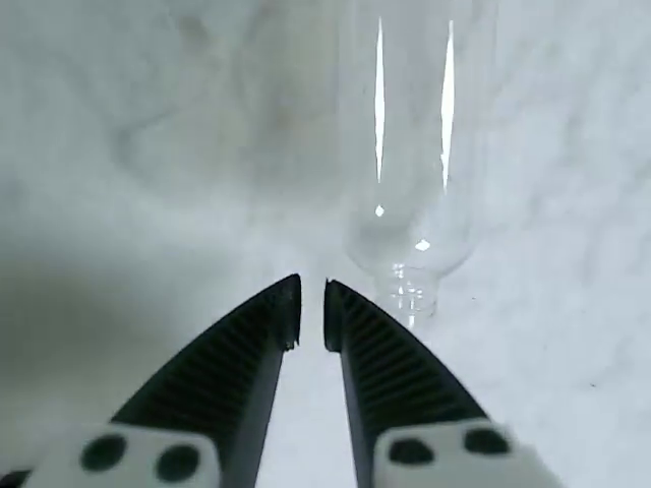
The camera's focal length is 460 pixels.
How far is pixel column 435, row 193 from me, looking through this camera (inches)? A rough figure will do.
7
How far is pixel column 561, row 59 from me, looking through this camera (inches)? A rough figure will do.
7
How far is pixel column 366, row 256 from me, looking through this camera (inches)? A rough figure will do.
7
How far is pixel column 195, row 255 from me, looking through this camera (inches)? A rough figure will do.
7
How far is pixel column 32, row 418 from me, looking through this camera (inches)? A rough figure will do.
8
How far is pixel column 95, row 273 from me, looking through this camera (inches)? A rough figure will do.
7
